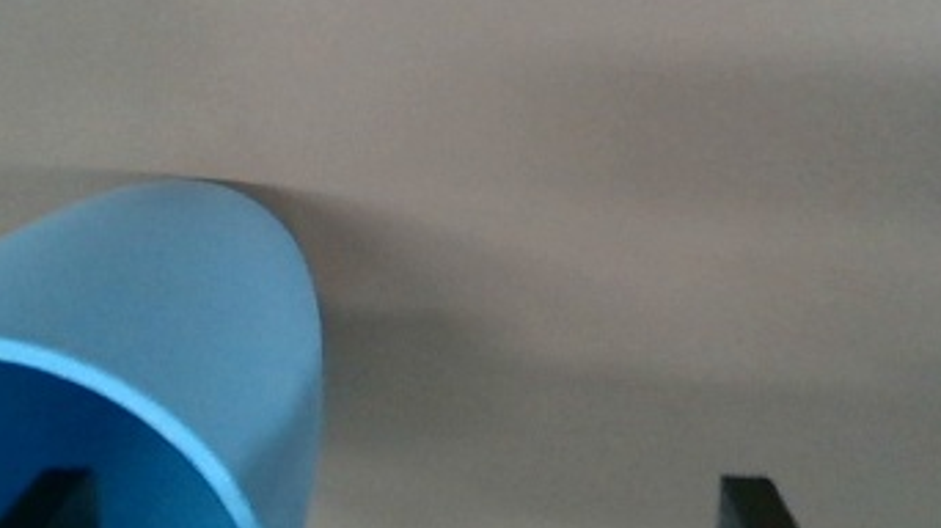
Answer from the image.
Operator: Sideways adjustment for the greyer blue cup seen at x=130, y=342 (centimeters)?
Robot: 3.8 cm to the left
